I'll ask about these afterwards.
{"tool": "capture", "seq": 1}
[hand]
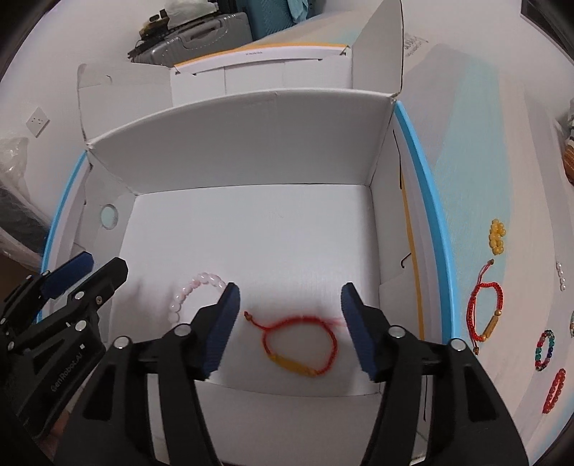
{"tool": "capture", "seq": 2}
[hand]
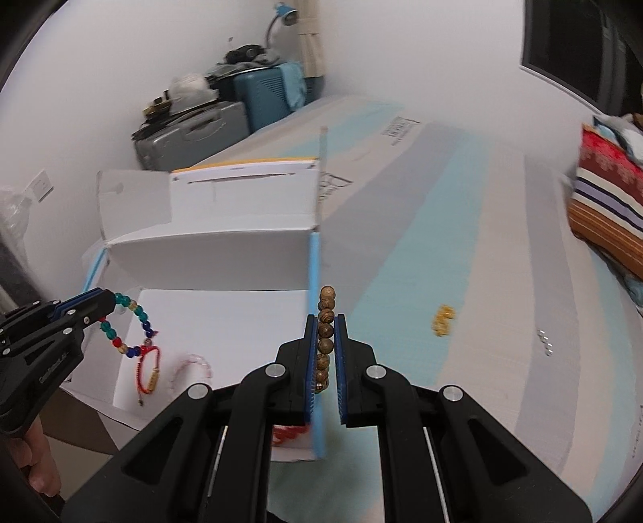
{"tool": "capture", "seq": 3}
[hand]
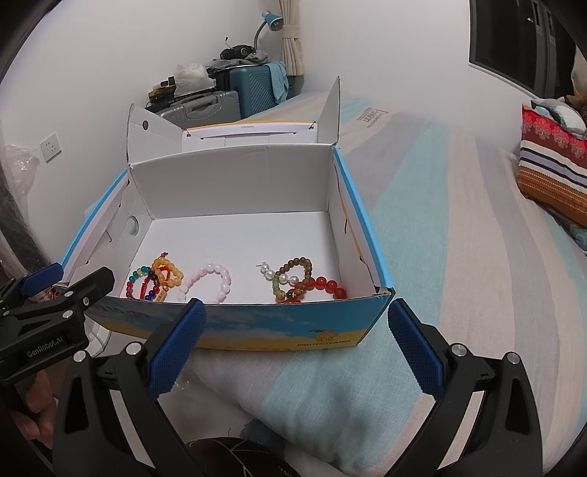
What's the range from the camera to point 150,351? 2.4 inches
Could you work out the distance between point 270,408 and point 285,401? 0.7 inches
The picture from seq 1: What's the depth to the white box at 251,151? 7.9 inches
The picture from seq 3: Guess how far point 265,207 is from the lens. 14.3 inches
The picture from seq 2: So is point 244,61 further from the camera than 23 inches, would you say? yes
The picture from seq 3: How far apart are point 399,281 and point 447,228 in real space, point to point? 7.2 inches
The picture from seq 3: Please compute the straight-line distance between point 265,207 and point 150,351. 12.5 inches
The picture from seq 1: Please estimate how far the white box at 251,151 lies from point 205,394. 9.1 inches
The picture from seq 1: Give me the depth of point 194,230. 9.3 inches
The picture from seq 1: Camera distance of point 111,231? 8.8 inches
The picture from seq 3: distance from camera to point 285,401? 7.1 inches
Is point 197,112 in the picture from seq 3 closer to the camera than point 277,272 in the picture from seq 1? no
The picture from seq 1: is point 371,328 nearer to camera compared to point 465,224 yes
